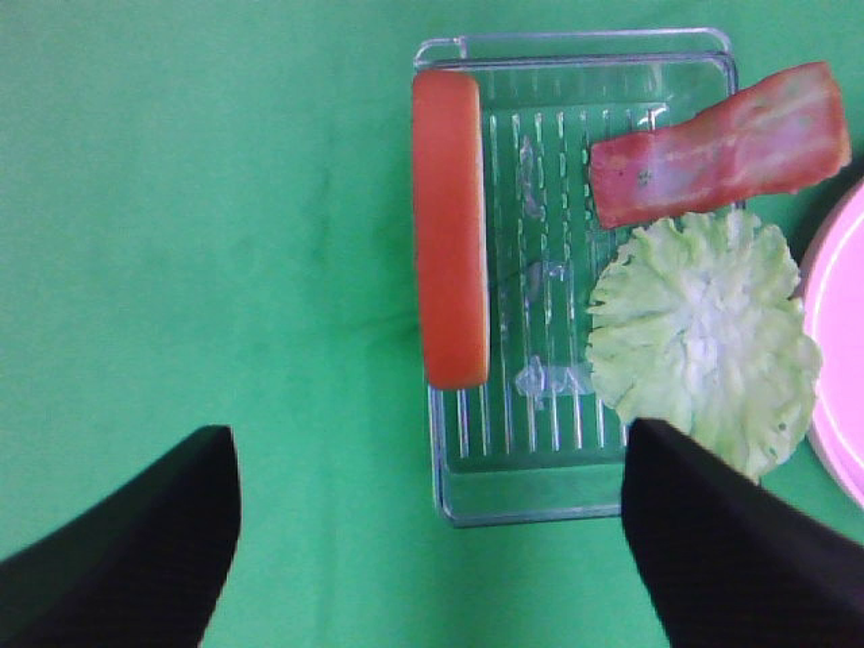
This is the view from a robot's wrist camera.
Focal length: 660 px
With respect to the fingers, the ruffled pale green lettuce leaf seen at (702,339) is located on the right.
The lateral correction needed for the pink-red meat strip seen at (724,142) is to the right.
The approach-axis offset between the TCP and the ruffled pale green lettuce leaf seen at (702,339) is 17.0 centimeters.
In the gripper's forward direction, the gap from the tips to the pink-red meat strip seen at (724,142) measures 18.4 centimeters.
